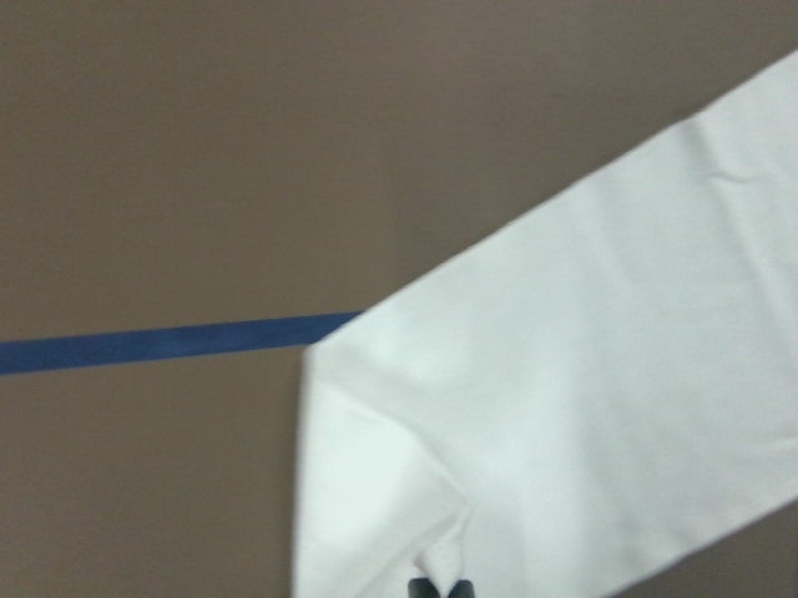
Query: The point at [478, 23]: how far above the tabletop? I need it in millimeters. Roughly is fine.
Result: 0 millimeters
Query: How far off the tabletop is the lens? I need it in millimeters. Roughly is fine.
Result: 186 millimeters
